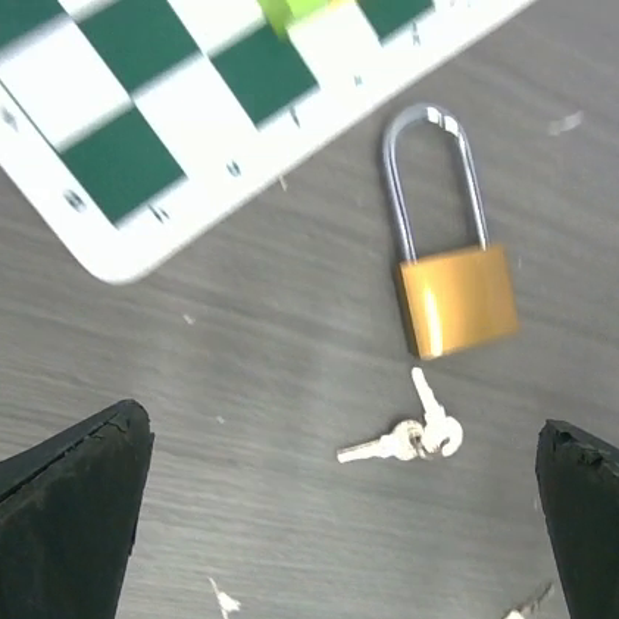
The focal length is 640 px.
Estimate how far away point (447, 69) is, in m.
0.308
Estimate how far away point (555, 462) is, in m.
0.138
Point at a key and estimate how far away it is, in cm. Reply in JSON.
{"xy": [397, 447], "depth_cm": 30.8}
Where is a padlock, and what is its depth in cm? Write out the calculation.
Location: (458, 294)
Edge pixels: (418, 105), (467, 347)
Apparent size = sqrt((467 - 418)^2 + (347 - 105)^2) = 247 px
Actual size: about 11.7 cm
Distance = focal length * actual size / apparent size = 640 * 11.7 / 247 = 30.3 cm
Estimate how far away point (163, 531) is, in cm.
27.1
